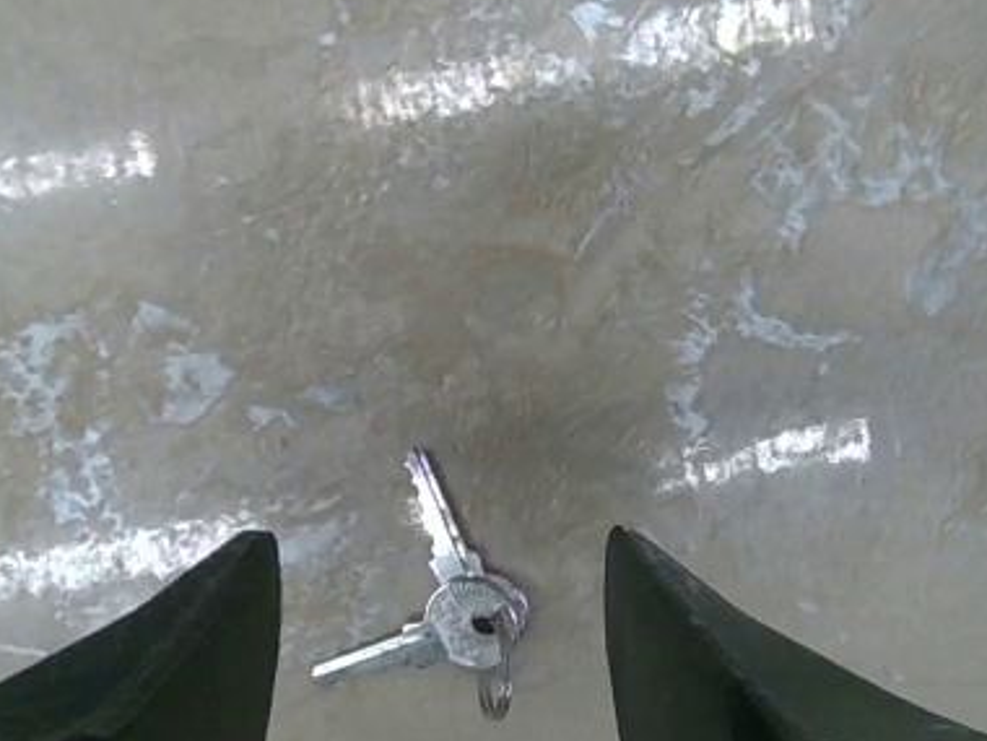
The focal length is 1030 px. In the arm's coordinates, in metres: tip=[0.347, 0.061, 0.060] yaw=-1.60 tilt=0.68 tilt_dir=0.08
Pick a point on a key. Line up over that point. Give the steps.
Key: at (414, 648)
Spot straight below the gripper: (464, 469)
Offset right in the picture ≈ -0.010 m
Offset up in the picture ≈ -0.039 m
Picture right, in the arm's axes = (cos(yaw), sin(yaw)) = (cos(-1.60), sin(-1.60)) = (-0.029, -1.000)
Picture up, in the arm's axes = (-sin(yaw), cos(yaw)) = (1.000, -0.029)
Move = offset right × picture right + offset up × picture up = -0.010 × (-0.029, -1.000) + (-0.039) × (1.000, -0.029) = (-0.039, 0.011) m
New position = tip + move = (0.347, 0.061) + (-0.039, 0.011) = (0.308, 0.072) m
Length of the move = √((-0.039)² + 0.011²) = 0.041 m
Lined up to begin with (within 0.02 m)? 0.041 ≥ 0.02, so no
